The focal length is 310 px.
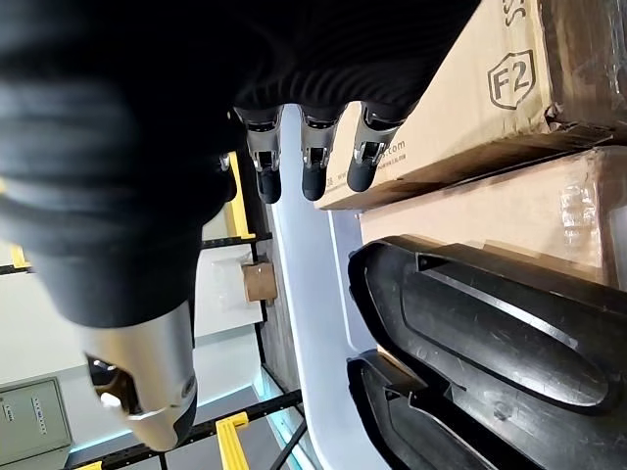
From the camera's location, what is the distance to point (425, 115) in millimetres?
216

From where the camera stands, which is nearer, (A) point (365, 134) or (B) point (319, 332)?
(A) point (365, 134)

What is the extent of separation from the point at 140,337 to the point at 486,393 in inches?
10.24

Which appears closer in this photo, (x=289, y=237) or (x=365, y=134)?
(x=365, y=134)

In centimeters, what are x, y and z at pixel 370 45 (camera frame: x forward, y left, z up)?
(6.6, -1.5, 4.4)

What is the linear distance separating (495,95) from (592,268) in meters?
0.108

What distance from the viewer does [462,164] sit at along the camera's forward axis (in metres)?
0.222

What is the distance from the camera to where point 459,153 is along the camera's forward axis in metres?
0.198

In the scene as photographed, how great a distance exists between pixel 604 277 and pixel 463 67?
0.463 feet

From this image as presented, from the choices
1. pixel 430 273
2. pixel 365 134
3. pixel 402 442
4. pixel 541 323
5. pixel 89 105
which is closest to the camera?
pixel 89 105

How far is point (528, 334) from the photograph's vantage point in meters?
0.200

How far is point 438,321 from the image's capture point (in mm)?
271

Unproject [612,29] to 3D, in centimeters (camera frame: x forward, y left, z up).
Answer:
(16.3, -17.3, 12.1)

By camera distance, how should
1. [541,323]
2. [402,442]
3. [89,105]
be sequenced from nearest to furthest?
1. [89,105]
2. [541,323]
3. [402,442]

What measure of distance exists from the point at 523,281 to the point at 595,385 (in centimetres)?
6.7

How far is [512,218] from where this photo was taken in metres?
0.206

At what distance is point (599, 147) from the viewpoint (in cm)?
16.3

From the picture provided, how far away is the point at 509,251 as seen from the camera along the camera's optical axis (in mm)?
210

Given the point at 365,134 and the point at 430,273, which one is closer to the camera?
the point at 365,134

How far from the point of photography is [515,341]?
0.685 feet

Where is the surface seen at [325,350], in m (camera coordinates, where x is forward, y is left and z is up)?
(0.435, -0.039, -0.140)

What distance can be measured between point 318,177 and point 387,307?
217 mm

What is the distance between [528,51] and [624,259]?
4.67 inches
